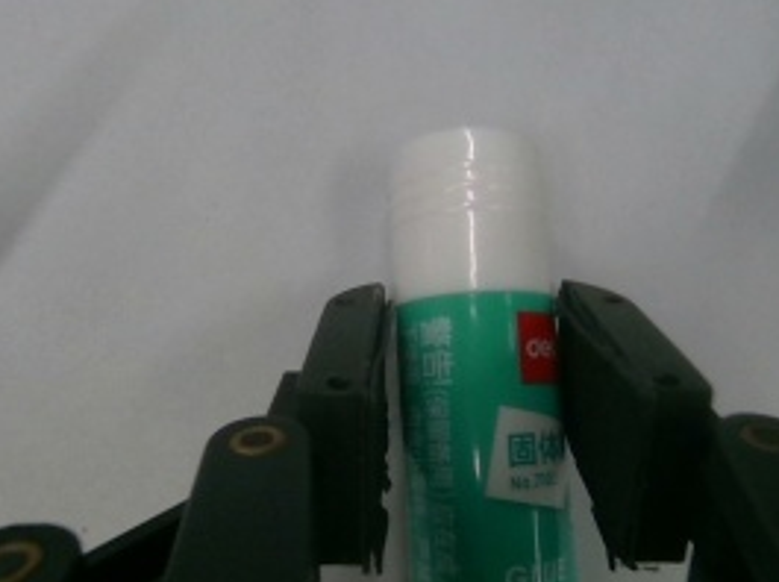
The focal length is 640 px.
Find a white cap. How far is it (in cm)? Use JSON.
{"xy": [468, 195], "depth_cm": 8.4}
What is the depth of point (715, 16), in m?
0.129
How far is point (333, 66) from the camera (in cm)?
12.5
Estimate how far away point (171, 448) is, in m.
0.112
